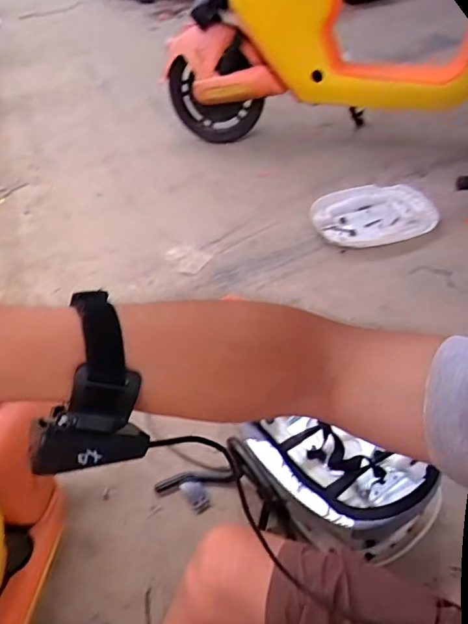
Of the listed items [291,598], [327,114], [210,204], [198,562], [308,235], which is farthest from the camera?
[327,114]

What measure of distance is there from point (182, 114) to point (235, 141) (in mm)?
244

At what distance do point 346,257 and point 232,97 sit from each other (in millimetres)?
781

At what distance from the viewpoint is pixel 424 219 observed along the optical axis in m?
1.482

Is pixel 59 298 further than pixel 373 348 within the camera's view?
Yes

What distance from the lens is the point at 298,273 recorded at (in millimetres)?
1404

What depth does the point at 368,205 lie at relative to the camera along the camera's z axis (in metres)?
1.561

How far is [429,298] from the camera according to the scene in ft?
4.177

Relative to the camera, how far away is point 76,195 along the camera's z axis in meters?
1.726

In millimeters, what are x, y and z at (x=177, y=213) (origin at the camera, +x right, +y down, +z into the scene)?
(-195, -338, 1710)

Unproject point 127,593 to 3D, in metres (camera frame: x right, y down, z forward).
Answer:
(-0.178, 0.472, 0.837)

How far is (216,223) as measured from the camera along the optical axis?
65.43 inches

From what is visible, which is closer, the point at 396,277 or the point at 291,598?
the point at 291,598

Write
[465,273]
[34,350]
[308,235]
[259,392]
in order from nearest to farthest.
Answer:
[34,350] → [259,392] → [465,273] → [308,235]

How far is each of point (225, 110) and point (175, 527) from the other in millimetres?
1541

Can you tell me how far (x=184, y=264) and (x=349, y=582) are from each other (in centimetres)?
104.6

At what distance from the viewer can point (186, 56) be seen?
6.006 feet

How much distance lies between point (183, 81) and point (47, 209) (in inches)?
28.41

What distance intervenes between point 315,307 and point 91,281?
638 mm

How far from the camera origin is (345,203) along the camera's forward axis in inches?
60.68

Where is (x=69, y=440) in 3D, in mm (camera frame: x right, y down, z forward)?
(-97, 76, 295)

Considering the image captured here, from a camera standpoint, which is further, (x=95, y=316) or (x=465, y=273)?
(x=465, y=273)

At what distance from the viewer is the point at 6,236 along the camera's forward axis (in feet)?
5.276
